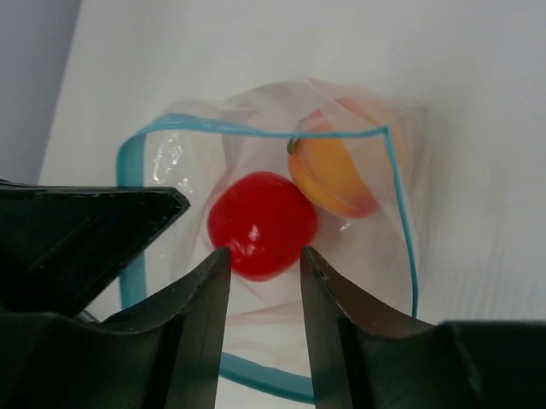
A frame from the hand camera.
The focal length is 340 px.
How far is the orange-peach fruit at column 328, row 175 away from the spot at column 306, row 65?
13.9 cm
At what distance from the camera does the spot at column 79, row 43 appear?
59.3 cm
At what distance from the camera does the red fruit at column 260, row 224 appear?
23.0 cm
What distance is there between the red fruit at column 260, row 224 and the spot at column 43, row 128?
62.3 cm
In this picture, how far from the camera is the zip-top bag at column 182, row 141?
38.8 cm
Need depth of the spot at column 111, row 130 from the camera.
48.8 cm
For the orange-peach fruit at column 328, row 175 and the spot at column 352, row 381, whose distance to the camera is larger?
the orange-peach fruit at column 328, row 175
